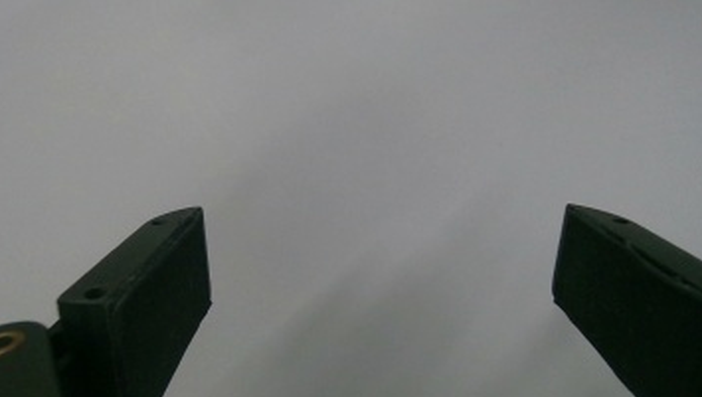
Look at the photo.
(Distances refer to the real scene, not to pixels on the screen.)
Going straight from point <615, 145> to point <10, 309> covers 22.8 cm.
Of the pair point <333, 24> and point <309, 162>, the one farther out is point <333, 24>.
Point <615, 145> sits 15.3 cm from the camera.
